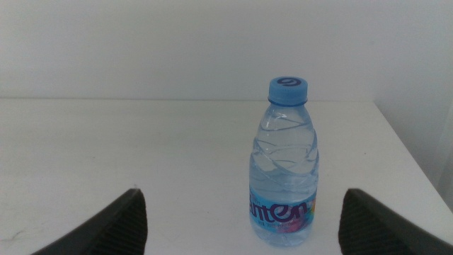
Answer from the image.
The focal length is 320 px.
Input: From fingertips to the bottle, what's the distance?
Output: 5.9 inches
